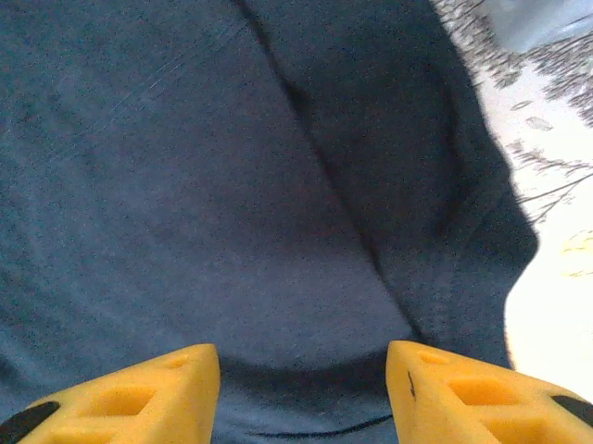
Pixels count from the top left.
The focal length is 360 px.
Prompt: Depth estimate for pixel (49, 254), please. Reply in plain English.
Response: Around 16.0 cm.

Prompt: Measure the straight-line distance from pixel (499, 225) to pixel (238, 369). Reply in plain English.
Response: 11.9 cm or so.

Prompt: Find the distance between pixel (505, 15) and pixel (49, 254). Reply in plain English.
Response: The distance is about 21.1 cm.

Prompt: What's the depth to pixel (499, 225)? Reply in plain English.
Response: Approximately 13.5 cm.

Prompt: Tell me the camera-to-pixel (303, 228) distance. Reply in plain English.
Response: About 14.4 cm from the camera.

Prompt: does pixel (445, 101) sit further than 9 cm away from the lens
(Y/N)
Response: Y

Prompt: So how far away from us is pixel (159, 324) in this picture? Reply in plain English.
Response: Its depth is about 15.5 cm.

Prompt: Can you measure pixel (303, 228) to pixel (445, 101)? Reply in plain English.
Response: Just about 7.2 cm.

